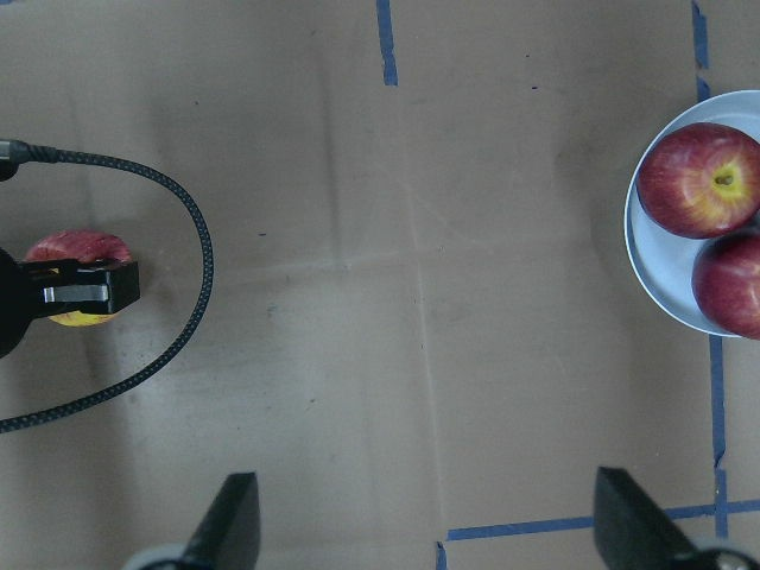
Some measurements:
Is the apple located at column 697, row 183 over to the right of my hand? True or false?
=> true
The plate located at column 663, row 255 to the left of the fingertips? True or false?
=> false
